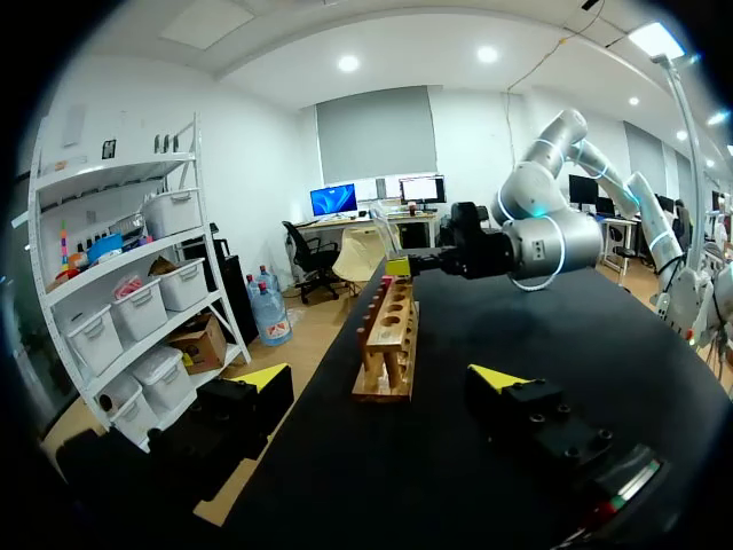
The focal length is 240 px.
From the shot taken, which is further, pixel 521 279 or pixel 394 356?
pixel 521 279

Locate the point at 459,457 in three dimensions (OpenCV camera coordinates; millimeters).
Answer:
(75, 163, 168)

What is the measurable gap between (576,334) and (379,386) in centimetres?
33.4

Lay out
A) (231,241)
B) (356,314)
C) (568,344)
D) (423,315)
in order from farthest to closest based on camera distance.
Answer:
(231,241)
(356,314)
(423,315)
(568,344)

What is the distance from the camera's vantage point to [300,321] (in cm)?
206.4

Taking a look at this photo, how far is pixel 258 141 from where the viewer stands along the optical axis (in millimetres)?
2106

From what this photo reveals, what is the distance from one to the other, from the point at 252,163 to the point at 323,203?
1.064m

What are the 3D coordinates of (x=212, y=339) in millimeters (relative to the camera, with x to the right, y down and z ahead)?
(-990, 358, 1169)

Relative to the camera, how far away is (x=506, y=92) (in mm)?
2099

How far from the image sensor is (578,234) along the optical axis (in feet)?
0.925

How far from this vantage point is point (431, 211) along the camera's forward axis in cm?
270.5

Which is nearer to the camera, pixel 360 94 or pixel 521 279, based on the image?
pixel 521 279

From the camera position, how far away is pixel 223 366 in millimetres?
1215

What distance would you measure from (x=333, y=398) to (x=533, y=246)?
33.8cm

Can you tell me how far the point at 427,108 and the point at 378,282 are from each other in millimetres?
2867

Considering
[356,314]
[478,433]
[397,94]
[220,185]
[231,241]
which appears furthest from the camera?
[397,94]

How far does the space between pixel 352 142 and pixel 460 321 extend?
3051 millimetres

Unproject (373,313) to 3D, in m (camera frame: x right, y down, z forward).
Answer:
(-0.005, 0.046, 0.328)

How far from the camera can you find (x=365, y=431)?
21.5 centimetres

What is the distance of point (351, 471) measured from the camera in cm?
16.9

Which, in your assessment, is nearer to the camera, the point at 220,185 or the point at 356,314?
the point at 356,314

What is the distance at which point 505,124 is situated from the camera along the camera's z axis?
7.524 ft

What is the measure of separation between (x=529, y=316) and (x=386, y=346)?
0.308 meters
